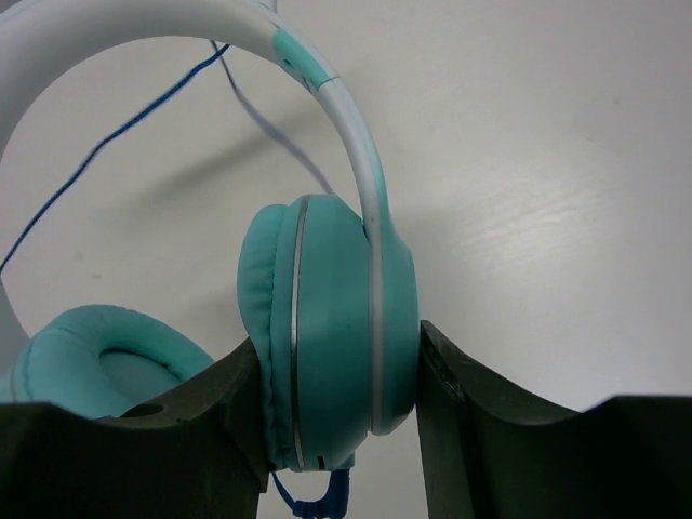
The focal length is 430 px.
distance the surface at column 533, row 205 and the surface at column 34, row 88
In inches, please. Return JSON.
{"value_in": 11.5}
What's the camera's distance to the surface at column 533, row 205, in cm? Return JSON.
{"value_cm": 30.8}
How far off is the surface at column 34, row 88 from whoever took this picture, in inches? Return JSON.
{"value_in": 6.0}
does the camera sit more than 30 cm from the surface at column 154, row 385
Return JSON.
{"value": false}
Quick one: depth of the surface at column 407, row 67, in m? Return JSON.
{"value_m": 0.320}
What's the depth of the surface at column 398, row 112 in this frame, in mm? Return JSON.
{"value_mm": 323}
